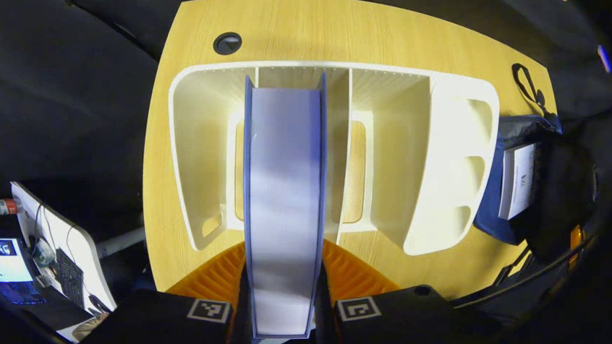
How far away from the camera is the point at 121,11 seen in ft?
0.93

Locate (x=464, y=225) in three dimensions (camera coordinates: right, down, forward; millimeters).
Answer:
(197, 83, 233)

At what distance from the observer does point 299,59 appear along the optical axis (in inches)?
13.39

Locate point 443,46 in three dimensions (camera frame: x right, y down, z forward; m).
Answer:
(0.293, -0.275, 0.346)

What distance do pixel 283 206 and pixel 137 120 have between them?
0.89 meters

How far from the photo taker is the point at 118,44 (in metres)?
0.38

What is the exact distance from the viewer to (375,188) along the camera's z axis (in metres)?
0.35

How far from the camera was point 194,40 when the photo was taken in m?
0.33

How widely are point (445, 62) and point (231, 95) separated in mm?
408

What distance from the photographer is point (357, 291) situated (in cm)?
9.0

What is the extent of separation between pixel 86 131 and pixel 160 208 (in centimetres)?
46.6

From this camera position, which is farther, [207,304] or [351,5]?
[351,5]

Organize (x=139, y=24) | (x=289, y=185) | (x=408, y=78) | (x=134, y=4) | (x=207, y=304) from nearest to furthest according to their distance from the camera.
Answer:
(x=207, y=304) → (x=289, y=185) → (x=408, y=78) → (x=134, y=4) → (x=139, y=24)

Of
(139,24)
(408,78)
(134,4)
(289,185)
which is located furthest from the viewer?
(139,24)

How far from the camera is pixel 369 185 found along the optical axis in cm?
36.6

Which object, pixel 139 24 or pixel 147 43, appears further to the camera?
pixel 147 43

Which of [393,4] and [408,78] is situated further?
[393,4]

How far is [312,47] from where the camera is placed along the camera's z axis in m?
0.34

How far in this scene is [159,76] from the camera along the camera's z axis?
330 mm

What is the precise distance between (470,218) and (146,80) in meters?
0.95

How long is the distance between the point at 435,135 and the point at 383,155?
0.428 ft

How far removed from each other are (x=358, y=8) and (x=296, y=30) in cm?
14.5

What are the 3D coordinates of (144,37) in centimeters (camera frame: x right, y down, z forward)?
(-47.2, -43.5, 44.1)
